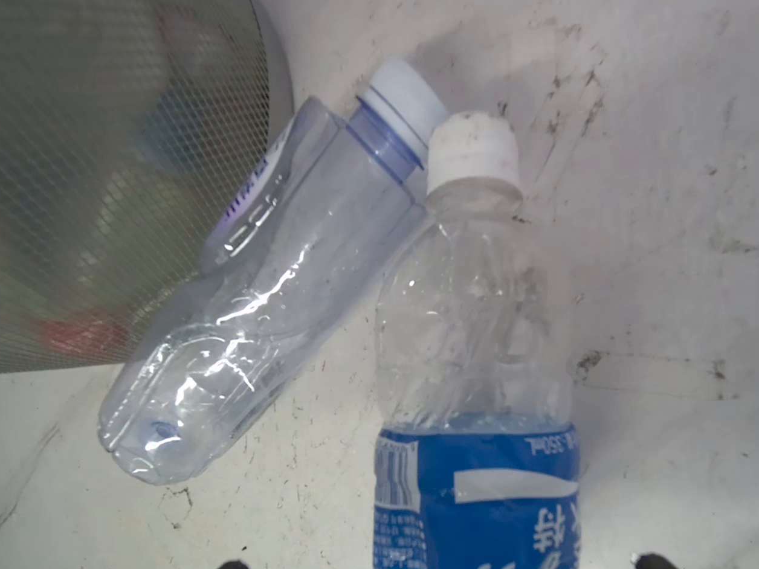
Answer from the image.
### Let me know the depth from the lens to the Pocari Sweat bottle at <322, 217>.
It's roughly 146 mm from the lens.

